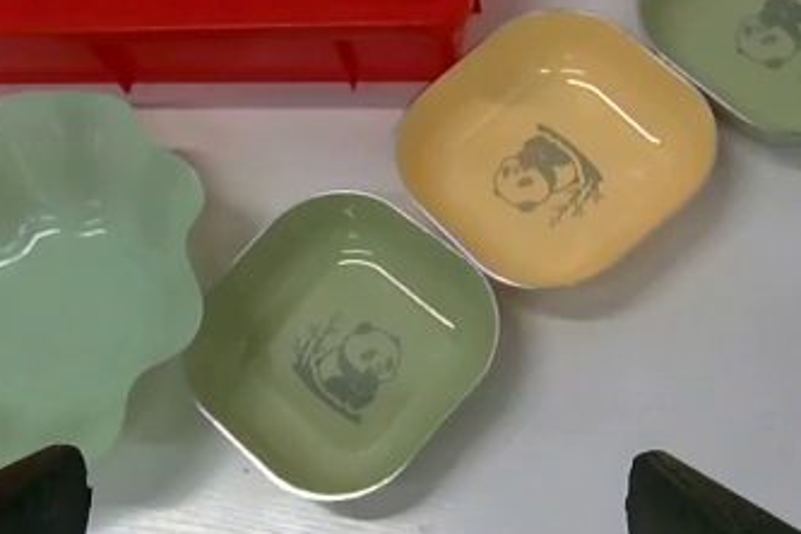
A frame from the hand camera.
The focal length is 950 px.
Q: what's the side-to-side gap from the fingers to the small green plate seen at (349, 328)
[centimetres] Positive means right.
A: -1.7
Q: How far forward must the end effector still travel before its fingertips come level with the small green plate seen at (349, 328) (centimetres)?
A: 25.2
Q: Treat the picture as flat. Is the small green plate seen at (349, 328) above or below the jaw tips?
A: above
